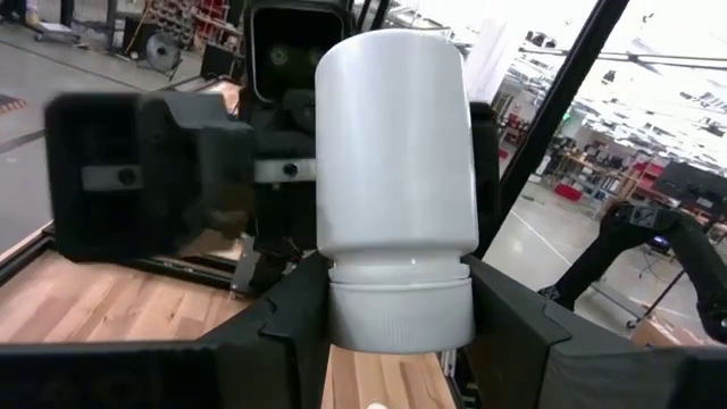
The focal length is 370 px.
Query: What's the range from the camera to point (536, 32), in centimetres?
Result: about 438.3 centimetres
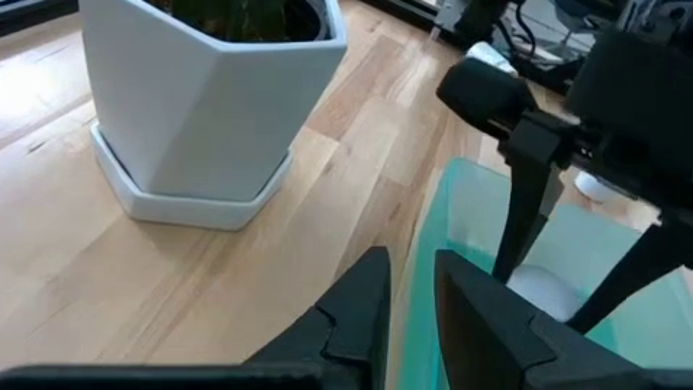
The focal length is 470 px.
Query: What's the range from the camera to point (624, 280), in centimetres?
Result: about 19.6 centimetres
